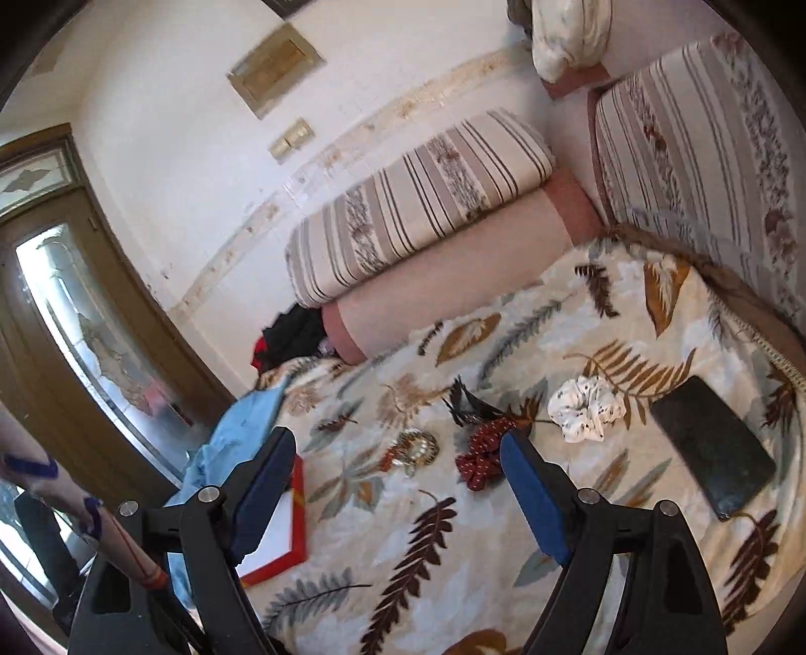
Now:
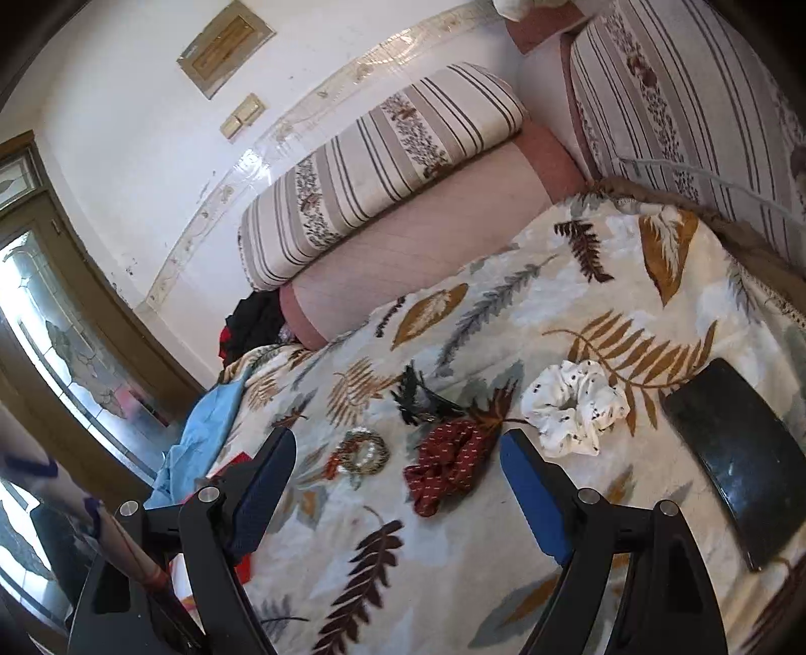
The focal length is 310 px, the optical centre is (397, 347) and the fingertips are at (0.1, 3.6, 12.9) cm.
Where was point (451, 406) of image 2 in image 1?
[492, 410]
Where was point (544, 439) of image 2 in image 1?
[565, 428]
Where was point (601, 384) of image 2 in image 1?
[606, 392]
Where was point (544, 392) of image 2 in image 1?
[565, 397]
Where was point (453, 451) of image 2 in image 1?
[498, 441]
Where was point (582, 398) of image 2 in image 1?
[592, 402]
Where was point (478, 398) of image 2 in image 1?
[512, 405]
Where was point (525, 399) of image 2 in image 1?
[550, 403]
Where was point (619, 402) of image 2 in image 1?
[618, 403]
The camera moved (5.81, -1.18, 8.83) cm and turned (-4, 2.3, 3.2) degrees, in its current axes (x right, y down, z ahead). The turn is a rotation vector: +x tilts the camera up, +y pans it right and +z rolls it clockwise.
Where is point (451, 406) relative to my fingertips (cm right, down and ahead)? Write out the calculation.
In image 1: (492, 410)
Lens distortion: too large to triangulate
Estimated depth ≈ 30.4 cm
Right of the camera ≈ 5.4 cm
Down from the camera ≈ 5.9 cm
From the fingertips = (right, down, depth) − fingertips = (5.4, 5.9, 30.4) − (0.1, 3.6, 12.9) = (5.3, 2.3, 17.5) cm
Would closing now pinch that exact spot? no
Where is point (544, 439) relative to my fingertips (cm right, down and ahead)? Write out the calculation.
In image 1: (565, 428)
Lens distortion: too large to triangulate
Estimated depth ≈ 19.6 cm
Right of the camera ≈ 10.4 cm
Down from the camera ≈ 6.5 cm
From the fingertips = (right, down, depth) − fingertips = (10.4, 6.5, 19.6) − (0.1, 3.6, 12.9) = (10.3, 2.9, 6.7) cm
Would closing now pinch that exact spot? no
